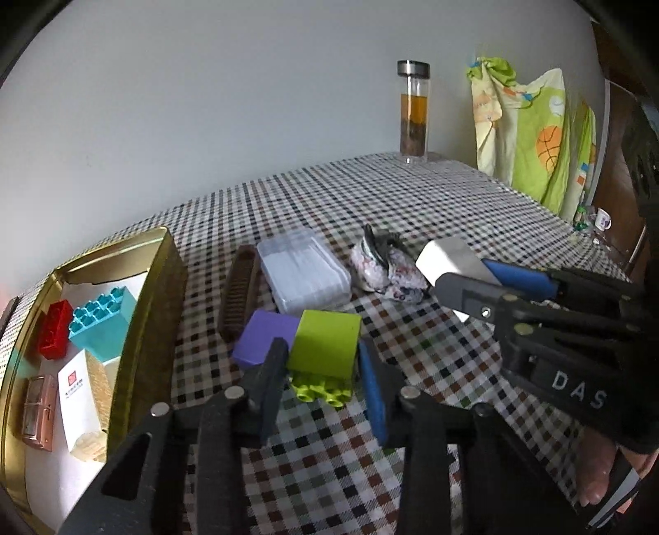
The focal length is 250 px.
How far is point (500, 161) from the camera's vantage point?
489mm

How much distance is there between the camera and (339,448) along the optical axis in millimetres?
111

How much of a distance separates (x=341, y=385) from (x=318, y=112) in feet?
1.437

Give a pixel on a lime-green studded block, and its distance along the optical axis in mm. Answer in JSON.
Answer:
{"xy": [325, 348], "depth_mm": 115}

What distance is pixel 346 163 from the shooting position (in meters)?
0.435

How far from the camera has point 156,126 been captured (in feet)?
0.904

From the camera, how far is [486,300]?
0.317ft

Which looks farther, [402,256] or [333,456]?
[402,256]

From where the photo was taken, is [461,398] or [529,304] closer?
[529,304]

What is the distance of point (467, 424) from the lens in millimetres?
62

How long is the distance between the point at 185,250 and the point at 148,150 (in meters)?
0.219

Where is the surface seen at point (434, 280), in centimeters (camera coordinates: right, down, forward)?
(6.3, 0.0, 13.2)

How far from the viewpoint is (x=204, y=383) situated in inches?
5.54

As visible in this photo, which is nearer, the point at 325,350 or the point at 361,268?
the point at 325,350

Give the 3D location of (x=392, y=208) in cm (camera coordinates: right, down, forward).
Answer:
(8.6, -9.0, 29.3)

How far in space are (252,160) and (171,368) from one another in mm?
361

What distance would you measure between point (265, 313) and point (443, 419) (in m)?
0.120

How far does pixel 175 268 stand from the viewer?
19.4cm
